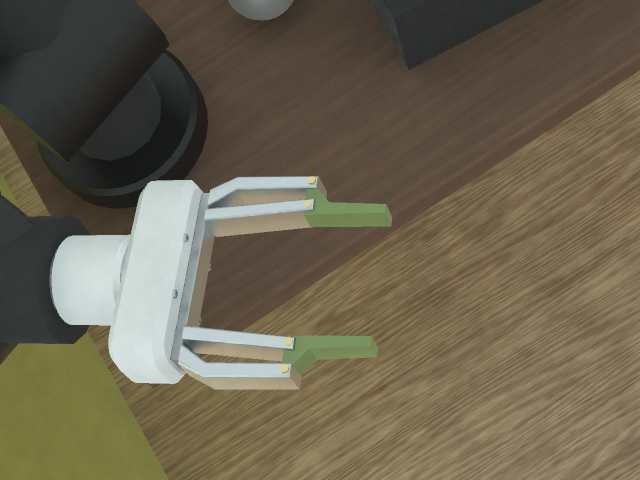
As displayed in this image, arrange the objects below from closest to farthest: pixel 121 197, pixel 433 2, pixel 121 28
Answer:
pixel 121 28 < pixel 433 2 < pixel 121 197

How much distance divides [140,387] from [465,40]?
0.865 metres

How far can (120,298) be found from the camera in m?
0.647

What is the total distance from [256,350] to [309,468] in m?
0.918

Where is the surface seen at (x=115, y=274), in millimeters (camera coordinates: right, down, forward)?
(-112, 19, 656)

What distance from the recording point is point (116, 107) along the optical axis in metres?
0.818

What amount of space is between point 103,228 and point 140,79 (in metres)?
0.125

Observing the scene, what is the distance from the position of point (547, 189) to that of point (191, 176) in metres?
0.782

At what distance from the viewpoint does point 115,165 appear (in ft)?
2.872

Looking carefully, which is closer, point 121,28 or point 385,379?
point 121,28

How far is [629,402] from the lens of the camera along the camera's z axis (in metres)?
1.469

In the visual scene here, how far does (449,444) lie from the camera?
1496mm

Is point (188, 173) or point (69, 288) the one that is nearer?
point (69, 288)

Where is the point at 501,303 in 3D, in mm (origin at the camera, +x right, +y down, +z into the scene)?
(234, 82, 1539)

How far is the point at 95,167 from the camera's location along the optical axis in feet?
2.881

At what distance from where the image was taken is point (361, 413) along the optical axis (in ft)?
5.021

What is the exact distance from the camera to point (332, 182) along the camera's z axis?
87.6cm

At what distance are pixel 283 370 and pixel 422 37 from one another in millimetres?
334

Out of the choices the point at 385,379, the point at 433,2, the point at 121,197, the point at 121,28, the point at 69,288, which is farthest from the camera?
the point at 385,379

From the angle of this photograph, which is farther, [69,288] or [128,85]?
[128,85]

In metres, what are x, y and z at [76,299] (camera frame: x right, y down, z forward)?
(-0.135, 0.033, 0.663)

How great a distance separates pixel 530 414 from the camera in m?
1.488

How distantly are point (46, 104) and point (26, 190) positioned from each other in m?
1.005
